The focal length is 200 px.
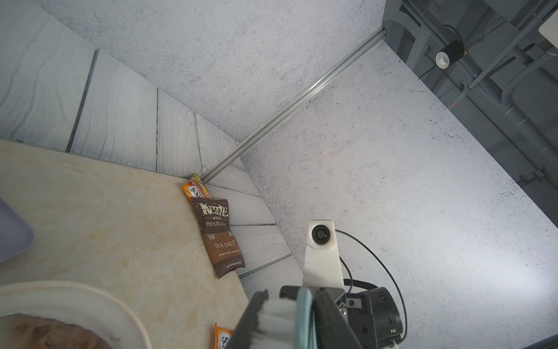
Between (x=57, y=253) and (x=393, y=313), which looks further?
(x=57, y=253)

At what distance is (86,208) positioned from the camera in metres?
0.41

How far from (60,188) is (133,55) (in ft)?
1.31

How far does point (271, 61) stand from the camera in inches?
30.24

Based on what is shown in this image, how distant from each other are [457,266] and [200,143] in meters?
1.08

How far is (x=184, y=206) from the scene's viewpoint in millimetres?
666

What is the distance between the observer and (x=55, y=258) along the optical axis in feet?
1.09

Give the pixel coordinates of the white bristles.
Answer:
(276, 320)

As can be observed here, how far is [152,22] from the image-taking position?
532 mm

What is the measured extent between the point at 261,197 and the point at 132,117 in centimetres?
59.7

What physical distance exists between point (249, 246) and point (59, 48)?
2.386 ft

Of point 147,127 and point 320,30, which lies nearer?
point 147,127

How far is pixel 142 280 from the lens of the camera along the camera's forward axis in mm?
433

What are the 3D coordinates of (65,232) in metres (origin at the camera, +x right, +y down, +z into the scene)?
(-0.406, 0.087, 0.363)

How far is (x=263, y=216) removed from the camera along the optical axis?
94.4 cm

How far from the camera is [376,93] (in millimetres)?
855

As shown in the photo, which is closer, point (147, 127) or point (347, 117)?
point (147, 127)

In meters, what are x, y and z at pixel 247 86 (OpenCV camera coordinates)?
(-0.150, -0.371, 0.813)
